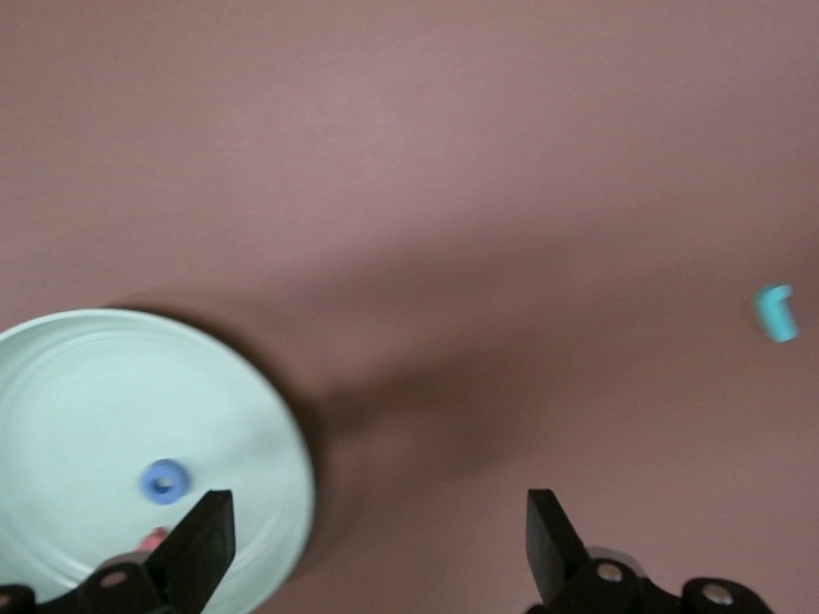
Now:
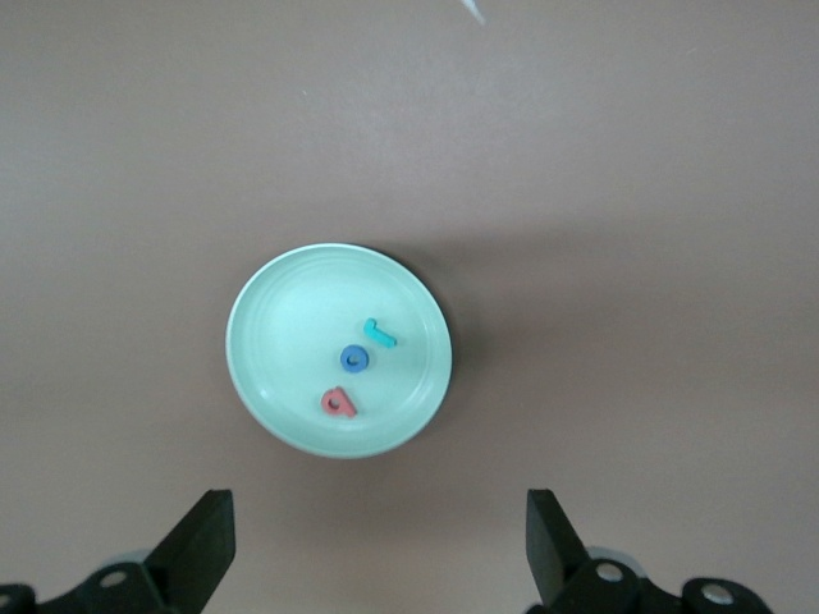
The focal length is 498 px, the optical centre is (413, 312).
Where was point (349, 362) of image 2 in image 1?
[160, 488]
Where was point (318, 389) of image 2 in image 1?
[124, 539]
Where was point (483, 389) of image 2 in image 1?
[377, 481]
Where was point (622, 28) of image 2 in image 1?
out of view
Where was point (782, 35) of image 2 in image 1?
out of view
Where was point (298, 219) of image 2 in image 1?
[19, 286]
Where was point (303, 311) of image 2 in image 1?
[66, 426]
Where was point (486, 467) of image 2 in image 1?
[416, 593]
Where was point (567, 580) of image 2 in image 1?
on the gripper
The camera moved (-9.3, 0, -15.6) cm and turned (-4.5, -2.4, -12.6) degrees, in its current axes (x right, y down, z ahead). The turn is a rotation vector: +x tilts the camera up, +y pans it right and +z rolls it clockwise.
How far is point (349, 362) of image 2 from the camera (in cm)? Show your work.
Match in image 1: (160, 488)
Lens distortion: small
Without the rotation = (160, 488) rotated by (4.5, 2.4, 12.6) degrees = (164, 388)
Parallax in x = 164 - 349 = -185 px
Pixels from centre = 164 - 413 = -249 px
Depth = (focal length * move right - pixels from centre * move ahead) / parallax = (498 * (-9.3) - (-249) * (-15.6)) / (-185) = (-4631.4 - 3884.4) / (-185) = -8515.8 / (-185) = 46.0 cm
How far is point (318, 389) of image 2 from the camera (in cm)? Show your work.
Match in image 1: (124, 539)
Lens distortion: small
Without the rotation = (124, 539) rotated by (4.5, 2.4, 12.6) degrees = (122, 427)
Parallax in x = 122 - 318 = -196 px
Pixels from centre = 122 - 413 = -291 px
Depth = (focal length * move right - pixels from centre * move ahead) / parallax = (498 * (-9.3) - (-291) * (-15.6)) / (-196) = (-4631.4 - 4539.6) / (-196) = -9171 / (-196) = 46.8 cm
